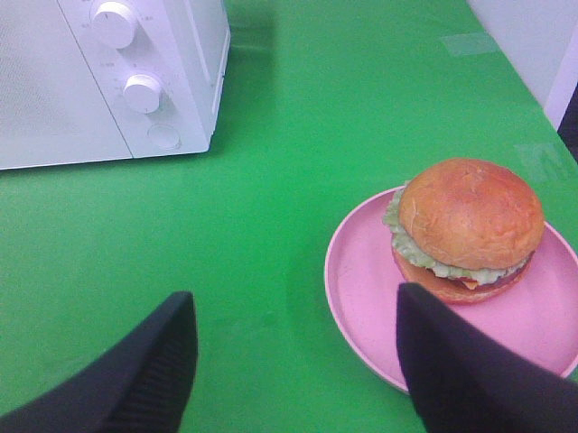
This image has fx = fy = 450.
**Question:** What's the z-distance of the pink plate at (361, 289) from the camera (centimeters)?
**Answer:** roughly 40.3 cm

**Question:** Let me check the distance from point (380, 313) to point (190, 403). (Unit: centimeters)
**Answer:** roughly 17.0 cm

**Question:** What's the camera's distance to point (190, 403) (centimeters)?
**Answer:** roughly 35.2 cm

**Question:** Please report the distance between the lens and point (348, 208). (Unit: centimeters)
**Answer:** roughly 47.1 cm

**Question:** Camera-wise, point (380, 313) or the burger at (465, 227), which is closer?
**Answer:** the burger at (465, 227)

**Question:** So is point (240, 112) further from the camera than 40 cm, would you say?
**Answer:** yes

